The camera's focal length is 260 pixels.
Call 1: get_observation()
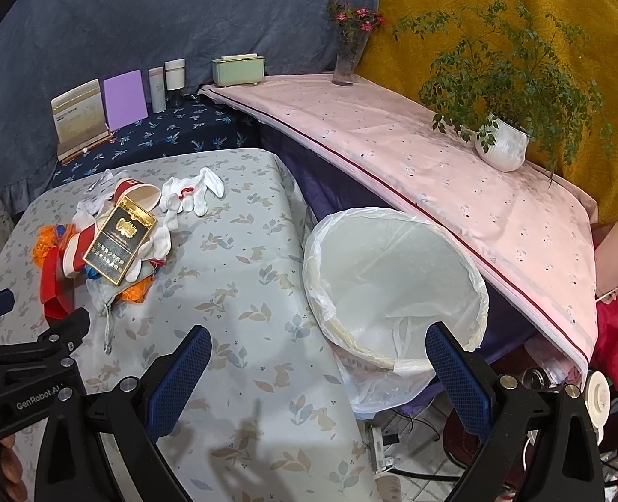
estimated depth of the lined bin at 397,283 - 18 in
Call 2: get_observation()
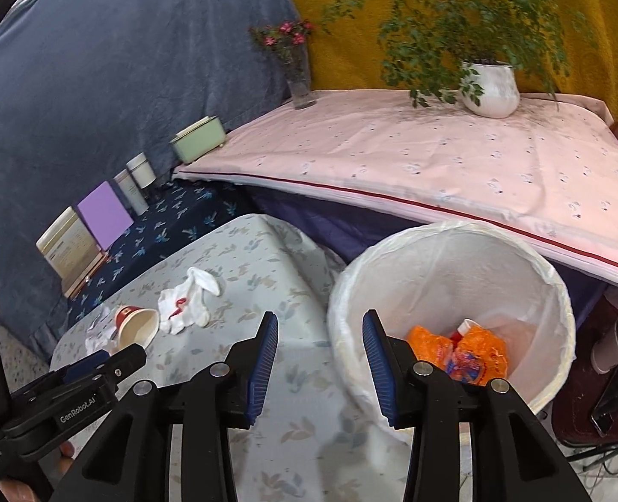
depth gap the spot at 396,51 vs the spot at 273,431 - 11 in
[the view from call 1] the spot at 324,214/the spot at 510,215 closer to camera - the spot at 510,215
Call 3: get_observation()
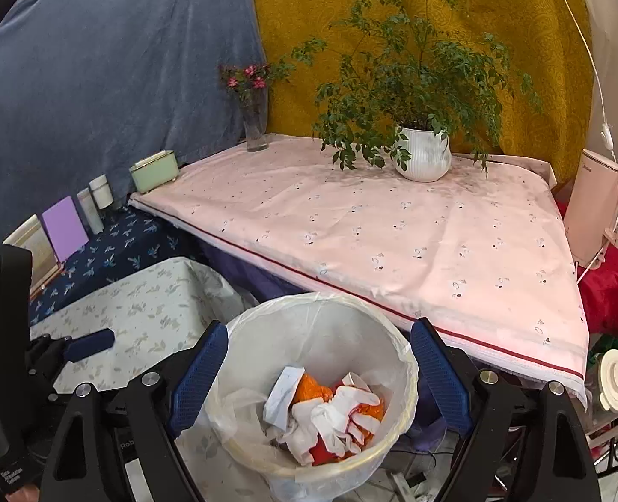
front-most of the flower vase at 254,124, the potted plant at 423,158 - the potted plant
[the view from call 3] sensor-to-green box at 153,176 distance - 33 in
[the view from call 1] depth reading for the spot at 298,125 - 22 in
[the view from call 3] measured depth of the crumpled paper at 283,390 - 15 in
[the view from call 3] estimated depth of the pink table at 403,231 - 17 in
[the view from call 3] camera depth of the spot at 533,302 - 10 in
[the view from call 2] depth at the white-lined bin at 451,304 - 14 in
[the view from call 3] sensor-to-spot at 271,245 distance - 17 in
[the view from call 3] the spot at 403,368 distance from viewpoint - 11 in
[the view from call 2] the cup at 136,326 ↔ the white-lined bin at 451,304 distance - 19 in
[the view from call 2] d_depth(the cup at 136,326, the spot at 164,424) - 10 in
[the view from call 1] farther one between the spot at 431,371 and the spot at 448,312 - the spot at 448,312
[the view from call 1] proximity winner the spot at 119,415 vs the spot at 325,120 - the spot at 119,415
